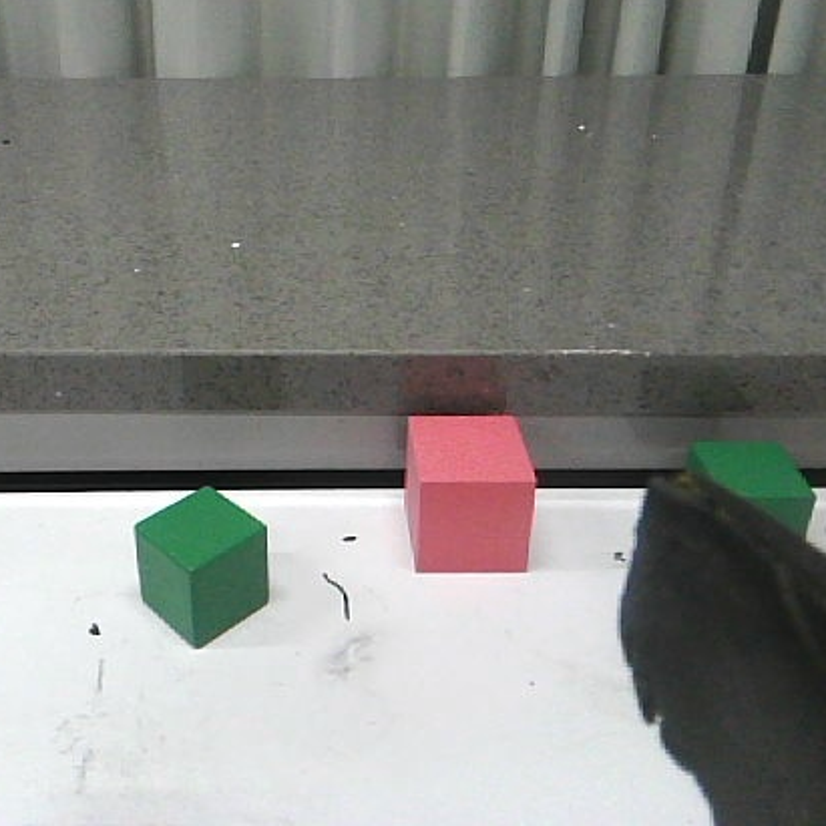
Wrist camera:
Input: How wide must the gripper open to fit around the green cube at [203, 549]? Answer in cm.
Output: 7.1 cm
